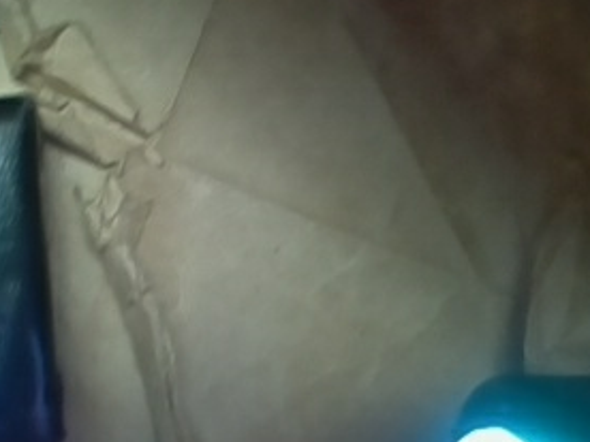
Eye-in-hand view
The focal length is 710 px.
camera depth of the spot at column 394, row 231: 11.9 centimetres
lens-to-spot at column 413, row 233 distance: 12.0 centimetres
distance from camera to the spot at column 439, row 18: 11.7 centimetres
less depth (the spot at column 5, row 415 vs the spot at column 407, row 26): the spot at column 5, row 415
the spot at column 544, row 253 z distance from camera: 12.1 centimetres
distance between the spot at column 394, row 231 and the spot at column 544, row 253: 2.4 centimetres
